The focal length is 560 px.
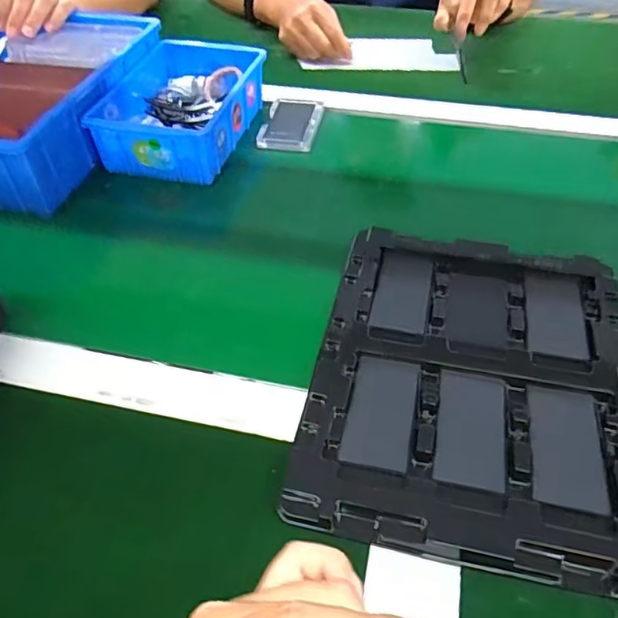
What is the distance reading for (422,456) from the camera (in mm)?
351

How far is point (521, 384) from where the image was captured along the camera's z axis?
0.393 metres

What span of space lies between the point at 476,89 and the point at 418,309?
0.410 meters

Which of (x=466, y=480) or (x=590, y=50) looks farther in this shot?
(x=590, y=50)

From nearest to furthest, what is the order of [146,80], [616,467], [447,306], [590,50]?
[616,467]
[447,306]
[146,80]
[590,50]

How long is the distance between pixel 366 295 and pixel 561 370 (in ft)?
0.502

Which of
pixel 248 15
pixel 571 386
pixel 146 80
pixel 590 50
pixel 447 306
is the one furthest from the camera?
pixel 248 15

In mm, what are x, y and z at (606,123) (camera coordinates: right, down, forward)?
(355, -221, 671)

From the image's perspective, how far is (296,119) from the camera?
25.80 inches

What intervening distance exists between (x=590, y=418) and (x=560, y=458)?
41mm

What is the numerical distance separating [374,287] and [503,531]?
21.1 centimetres

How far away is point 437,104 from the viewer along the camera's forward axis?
0.703 meters

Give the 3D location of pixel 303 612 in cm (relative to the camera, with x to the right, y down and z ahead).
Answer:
(-0.2, 8.6, 16.0)

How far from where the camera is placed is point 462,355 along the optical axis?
1.357 ft

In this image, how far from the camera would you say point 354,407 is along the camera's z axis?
0.378 meters

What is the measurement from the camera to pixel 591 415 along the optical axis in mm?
371

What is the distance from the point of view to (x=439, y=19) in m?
0.684

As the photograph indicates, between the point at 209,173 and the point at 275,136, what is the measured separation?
0.101 meters

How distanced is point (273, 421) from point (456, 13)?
1.775ft

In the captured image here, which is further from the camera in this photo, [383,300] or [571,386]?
[383,300]

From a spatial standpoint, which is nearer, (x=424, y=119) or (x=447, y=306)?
(x=447, y=306)

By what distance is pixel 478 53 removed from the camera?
0.757 m

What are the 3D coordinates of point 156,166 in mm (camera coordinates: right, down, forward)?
(-154, -144, 568)
